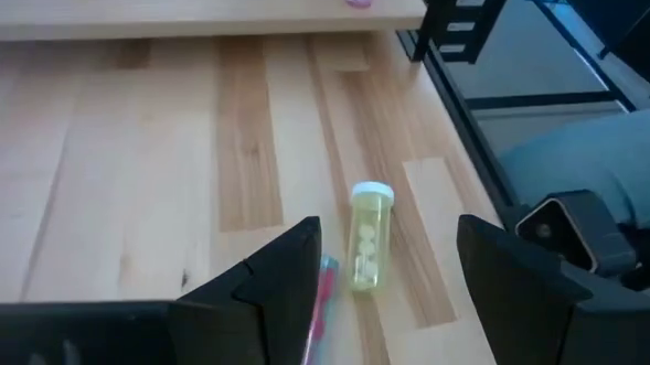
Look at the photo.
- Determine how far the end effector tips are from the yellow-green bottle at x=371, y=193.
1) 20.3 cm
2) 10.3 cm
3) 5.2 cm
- 2) 10.3 cm
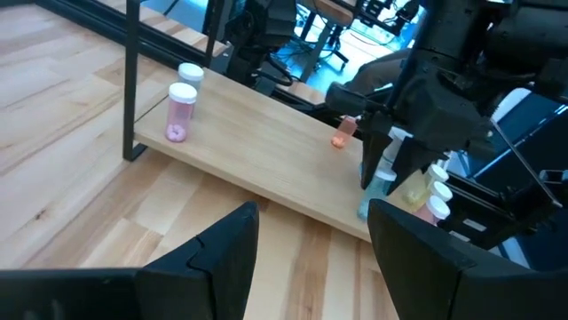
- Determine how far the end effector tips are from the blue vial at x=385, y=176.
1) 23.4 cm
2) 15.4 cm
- 1) 23.4 cm
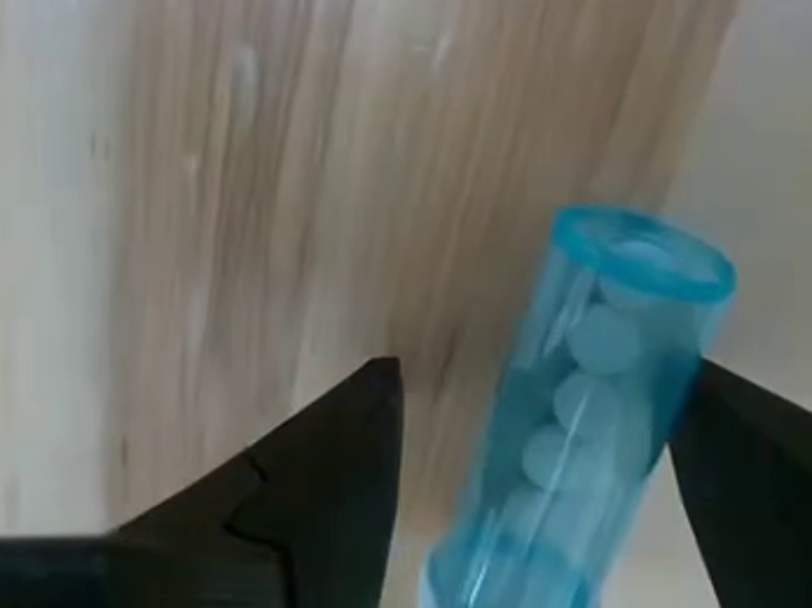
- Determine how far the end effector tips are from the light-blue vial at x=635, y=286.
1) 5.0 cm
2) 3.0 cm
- 2) 3.0 cm
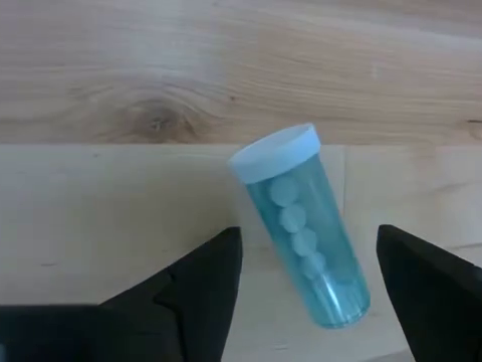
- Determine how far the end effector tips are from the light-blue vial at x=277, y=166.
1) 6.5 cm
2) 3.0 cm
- 2) 3.0 cm
